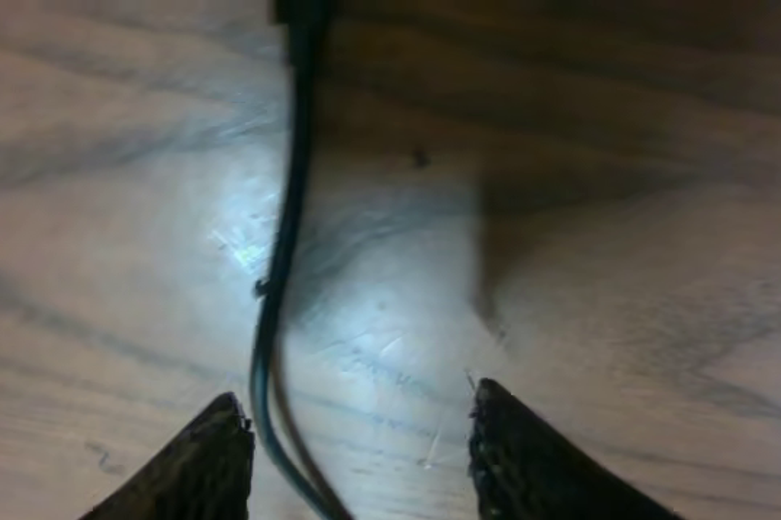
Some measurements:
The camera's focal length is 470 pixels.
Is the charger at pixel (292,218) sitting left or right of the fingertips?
Left.
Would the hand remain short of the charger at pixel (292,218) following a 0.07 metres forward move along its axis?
No.
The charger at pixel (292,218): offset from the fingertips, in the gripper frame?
Left: 0.011 metres, up: 0.036 metres, forward: 0.027 metres.
